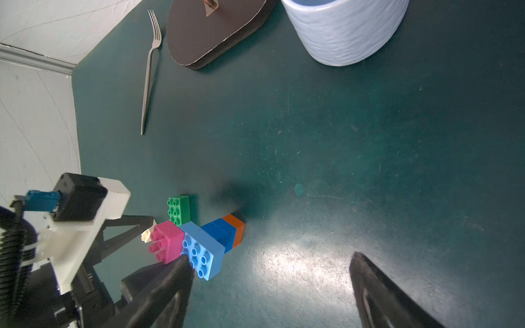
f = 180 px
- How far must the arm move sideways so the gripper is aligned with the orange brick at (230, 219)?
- 5 centimeters left
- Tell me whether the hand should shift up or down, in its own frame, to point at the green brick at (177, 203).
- down
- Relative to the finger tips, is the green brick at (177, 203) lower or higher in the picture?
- higher
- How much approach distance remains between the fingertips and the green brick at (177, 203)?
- 20 centimeters
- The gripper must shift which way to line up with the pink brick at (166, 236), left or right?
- left
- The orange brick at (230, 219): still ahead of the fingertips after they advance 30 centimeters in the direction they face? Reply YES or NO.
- NO
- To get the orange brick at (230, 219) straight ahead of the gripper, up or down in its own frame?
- down
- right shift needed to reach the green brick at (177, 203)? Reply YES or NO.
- NO
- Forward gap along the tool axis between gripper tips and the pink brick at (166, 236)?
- 9 centimeters
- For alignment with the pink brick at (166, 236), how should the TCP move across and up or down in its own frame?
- 12 centimeters left, 8 centimeters down
